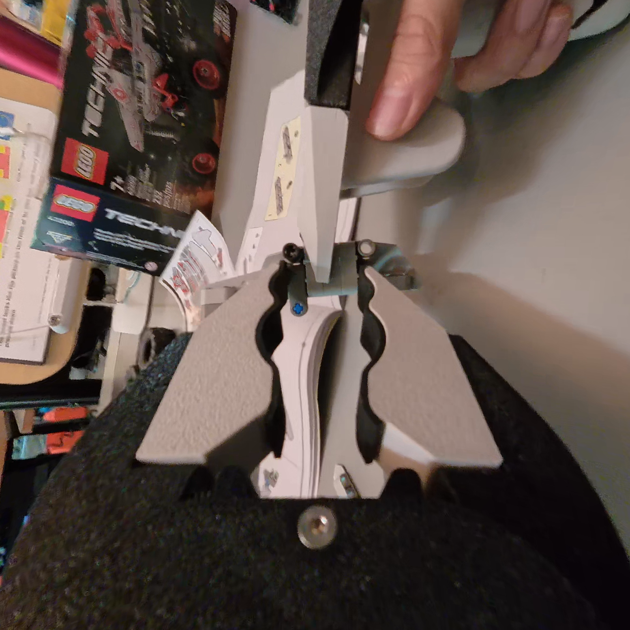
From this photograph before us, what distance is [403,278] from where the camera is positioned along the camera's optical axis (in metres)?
0.15

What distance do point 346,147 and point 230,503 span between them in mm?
115

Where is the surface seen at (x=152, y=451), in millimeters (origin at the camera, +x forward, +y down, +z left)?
(66, 26, 32)

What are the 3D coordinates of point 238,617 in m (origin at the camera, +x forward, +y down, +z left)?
(0.043, 0.038, 0.010)

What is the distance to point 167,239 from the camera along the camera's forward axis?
1.153ft

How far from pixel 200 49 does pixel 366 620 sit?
1.505ft

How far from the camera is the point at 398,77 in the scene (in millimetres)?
100

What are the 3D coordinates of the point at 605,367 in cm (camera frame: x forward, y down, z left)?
(11.8, 1.9, -10.6)

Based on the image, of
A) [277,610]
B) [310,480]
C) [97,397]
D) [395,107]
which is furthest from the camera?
[97,397]

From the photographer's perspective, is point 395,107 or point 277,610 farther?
point 395,107

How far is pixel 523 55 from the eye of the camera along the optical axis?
0.382 ft

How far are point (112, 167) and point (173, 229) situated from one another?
76 millimetres

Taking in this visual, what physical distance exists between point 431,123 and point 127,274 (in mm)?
529

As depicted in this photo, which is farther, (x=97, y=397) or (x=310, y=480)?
(x=97, y=397)

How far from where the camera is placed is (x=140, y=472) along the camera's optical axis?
63mm

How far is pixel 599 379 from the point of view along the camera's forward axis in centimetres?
11.9

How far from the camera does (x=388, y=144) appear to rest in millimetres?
117

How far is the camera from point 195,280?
36.3 cm

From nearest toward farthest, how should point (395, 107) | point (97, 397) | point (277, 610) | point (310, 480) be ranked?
point (277, 610)
point (395, 107)
point (310, 480)
point (97, 397)

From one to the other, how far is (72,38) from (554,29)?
352 mm

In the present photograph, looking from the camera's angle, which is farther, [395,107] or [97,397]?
[97,397]

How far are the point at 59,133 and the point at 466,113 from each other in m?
0.31

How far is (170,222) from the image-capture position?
1.104ft
